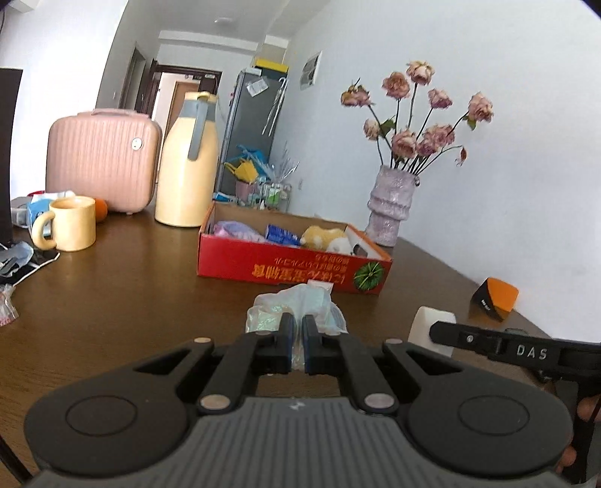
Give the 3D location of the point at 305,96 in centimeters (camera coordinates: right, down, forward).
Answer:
(5.9, -139.0, 226.8)

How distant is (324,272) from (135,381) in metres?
0.409

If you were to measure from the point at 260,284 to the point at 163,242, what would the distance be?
22.5cm

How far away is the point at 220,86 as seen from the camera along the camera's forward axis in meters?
4.066

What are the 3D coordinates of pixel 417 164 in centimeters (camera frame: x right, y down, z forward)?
(35.7, -25.8, 76.8)

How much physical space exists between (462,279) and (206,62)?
4.935 m

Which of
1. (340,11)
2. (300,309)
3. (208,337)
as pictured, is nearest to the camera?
(300,309)

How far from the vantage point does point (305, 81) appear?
88.88 inches

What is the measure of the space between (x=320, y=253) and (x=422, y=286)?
0.302 m

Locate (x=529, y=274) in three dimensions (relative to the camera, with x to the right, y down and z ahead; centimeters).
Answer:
(61.0, 6.4, 55.4)

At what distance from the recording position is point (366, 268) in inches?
18.60

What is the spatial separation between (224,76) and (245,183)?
8.849ft

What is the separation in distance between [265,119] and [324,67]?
1.227m

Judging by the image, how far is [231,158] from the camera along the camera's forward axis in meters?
3.057

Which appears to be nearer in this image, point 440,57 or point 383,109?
point 440,57

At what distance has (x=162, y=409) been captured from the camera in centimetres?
5.0

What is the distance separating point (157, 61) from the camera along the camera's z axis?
10.793 feet

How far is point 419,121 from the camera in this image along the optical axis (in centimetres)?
97.9

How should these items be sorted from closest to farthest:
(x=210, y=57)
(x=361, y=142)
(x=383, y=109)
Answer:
1. (x=383, y=109)
2. (x=361, y=142)
3. (x=210, y=57)

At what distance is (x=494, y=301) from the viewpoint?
56.3 centimetres

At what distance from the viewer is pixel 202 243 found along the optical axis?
0.397 m

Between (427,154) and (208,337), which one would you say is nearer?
(208,337)

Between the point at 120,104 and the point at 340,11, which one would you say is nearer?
the point at 340,11
